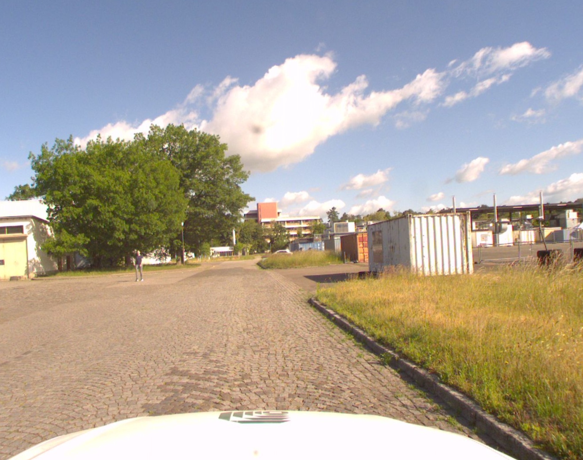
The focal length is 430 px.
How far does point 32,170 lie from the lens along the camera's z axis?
3763 centimetres

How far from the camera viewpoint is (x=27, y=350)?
276 inches

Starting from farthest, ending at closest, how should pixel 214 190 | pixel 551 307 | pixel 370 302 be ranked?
1. pixel 214 190
2. pixel 370 302
3. pixel 551 307

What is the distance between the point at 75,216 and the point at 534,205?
74.5 metres

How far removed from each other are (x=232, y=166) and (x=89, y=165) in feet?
57.7

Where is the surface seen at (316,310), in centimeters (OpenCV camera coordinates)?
(57, 203, 1096)

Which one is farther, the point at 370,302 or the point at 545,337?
the point at 370,302

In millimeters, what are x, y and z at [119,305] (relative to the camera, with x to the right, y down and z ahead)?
(-5574, 2387, 13110)

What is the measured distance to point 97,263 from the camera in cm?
4504

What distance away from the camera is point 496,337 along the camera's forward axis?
5.45 metres

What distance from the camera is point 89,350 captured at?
6.70 m

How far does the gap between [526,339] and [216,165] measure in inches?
1810

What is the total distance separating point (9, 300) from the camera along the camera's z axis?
54.7 ft

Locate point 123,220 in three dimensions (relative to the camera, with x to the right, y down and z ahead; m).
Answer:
(-14.98, -0.83, 36.40)

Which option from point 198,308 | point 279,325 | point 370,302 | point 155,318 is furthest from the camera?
point 198,308

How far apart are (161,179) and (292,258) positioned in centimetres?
1393

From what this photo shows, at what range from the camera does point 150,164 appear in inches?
1580

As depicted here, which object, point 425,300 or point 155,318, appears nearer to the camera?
point 425,300

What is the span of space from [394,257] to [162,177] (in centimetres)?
2634

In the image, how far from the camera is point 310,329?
27.5 ft

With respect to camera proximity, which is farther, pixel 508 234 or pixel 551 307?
pixel 508 234

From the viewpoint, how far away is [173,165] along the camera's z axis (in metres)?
49.9

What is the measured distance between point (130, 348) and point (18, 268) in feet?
121
